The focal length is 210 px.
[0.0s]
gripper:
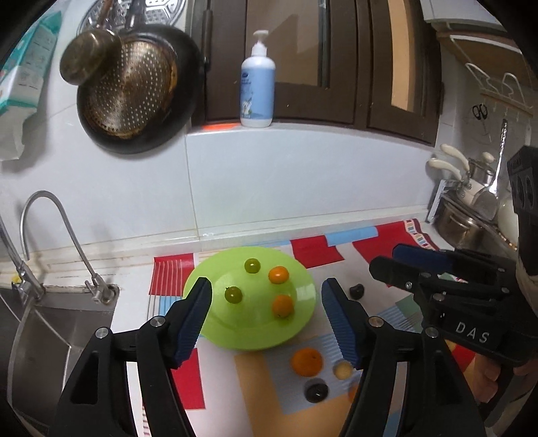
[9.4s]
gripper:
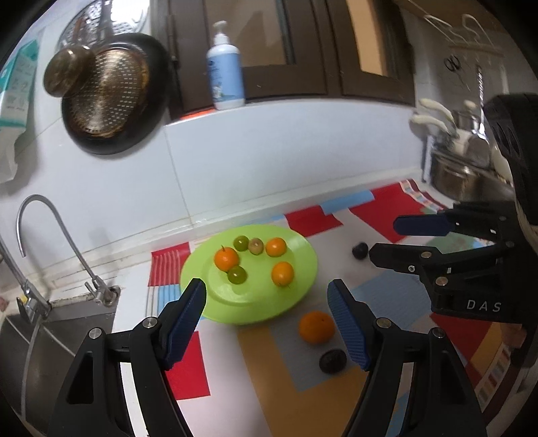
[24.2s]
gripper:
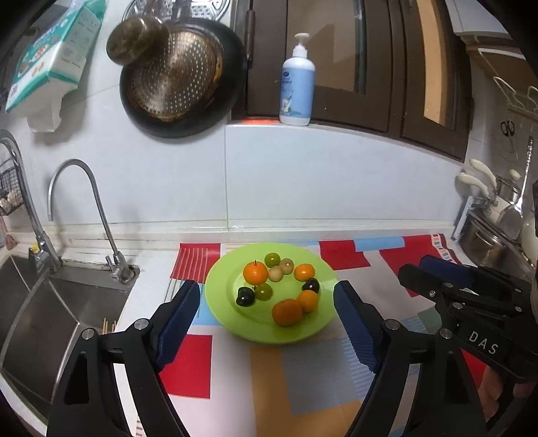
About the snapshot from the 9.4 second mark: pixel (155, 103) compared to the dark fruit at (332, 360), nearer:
the dark fruit at (332, 360)
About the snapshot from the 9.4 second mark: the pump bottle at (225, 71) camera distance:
28.3 cm
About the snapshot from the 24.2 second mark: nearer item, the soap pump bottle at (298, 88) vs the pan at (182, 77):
the pan
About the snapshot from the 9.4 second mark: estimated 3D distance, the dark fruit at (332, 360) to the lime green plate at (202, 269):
24.9 cm
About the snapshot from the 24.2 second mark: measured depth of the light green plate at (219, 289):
31.5 cm
